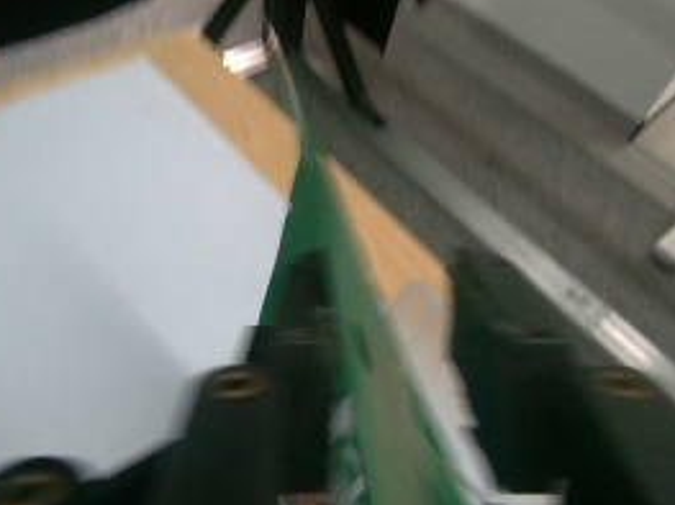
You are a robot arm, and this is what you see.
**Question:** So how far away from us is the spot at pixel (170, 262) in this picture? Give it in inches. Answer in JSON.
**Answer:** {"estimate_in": 13.5}

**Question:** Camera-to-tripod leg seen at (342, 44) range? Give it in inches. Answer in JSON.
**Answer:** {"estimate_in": 53.7}

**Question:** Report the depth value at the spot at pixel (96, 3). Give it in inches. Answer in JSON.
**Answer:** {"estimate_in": 48.8}

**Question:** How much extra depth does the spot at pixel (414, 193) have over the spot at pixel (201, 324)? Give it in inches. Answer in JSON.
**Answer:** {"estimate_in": 39.2}

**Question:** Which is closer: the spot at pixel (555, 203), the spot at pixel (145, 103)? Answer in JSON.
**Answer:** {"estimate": "spot at pixel (145, 103)"}

